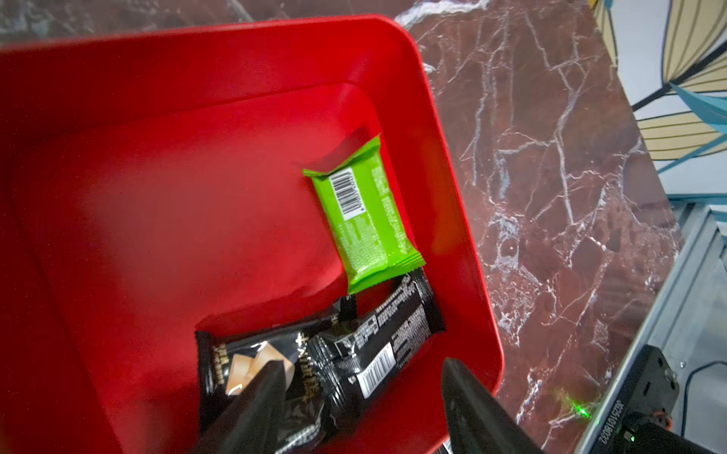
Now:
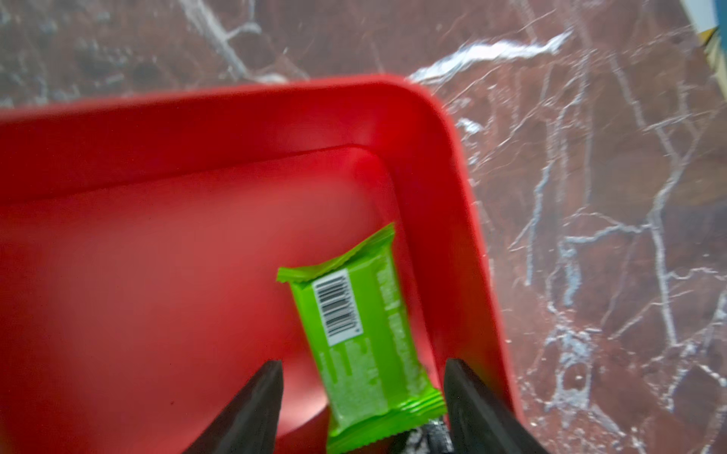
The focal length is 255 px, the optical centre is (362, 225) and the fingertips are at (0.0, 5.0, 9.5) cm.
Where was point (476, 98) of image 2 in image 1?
[429, 45]
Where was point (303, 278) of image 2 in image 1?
[321, 174]
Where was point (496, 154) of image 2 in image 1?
[447, 89]
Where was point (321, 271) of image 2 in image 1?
[333, 169]
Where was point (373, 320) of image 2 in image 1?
[372, 202]
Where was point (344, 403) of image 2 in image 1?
[358, 258]
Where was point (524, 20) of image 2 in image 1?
out of view
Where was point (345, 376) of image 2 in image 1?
[357, 240]
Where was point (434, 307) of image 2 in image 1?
[411, 193]
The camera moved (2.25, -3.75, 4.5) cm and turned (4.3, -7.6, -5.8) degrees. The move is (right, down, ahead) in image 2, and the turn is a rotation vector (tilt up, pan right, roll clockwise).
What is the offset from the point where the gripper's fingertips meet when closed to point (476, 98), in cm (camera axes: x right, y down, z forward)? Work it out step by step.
In image 1: (429, 45)
Lens distortion: small, but non-square pixels can throw off triangulation
Depth ≈ 14.8 cm
Right of the camera ≈ 6.6 cm
Down from the camera ≈ -6.9 cm
Offset = (right, down, depth) − fingertips = (6.6, -6.9, 14.8) − (0.0, 5.0, 9.5) = (6.6, -11.9, 5.3) cm
Would closing now pinch that exact spot? no
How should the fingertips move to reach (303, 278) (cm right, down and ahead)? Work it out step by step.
In image 1: (321, 174)
Lens distortion: small, but non-square pixels can throw off triangulation
Depth ≈ 10.3 cm
Right of the camera = (x − centre x) × depth / focal length = (303 − 362) × 10.3 / 255 = -2.4 cm
Down from the camera = (y − centre y) × depth / focal length = (278 − 225) × 10.3 / 255 = 2.1 cm
Offset = (right, down, depth) − fingertips = (-2.4, 2.1, 10.3) − (0.0, 5.0, 9.5) = (-2.4, -2.9, 0.8) cm
Would closing now pinch that exact spot? no
